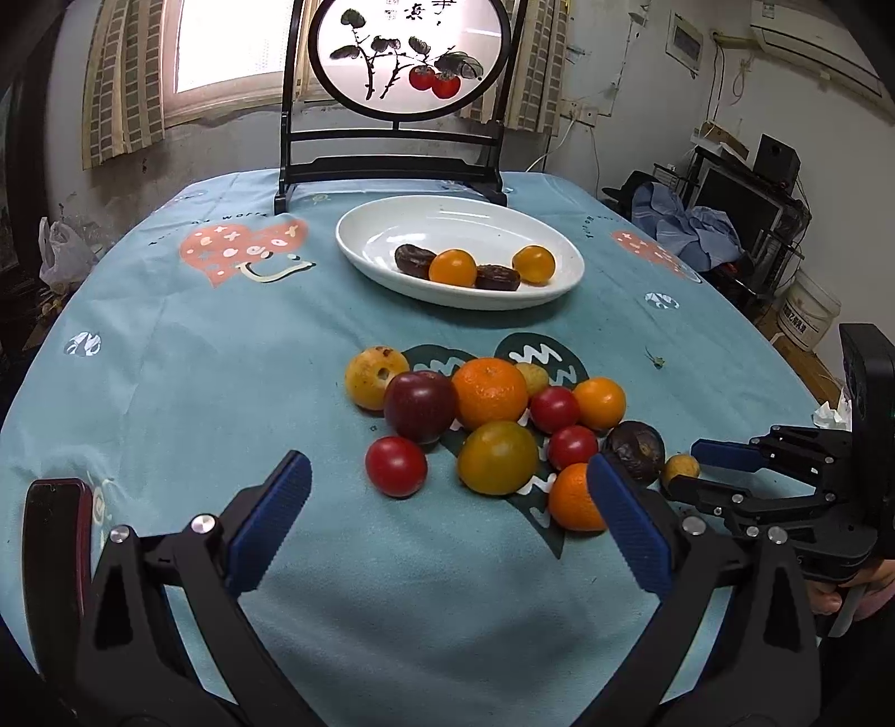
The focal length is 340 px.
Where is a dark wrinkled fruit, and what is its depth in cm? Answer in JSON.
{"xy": [489, 276], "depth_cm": 28.0}
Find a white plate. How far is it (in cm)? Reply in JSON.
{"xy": [492, 233], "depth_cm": 41.9}
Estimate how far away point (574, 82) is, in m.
0.929
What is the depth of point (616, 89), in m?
0.961
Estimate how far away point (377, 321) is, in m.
0.259
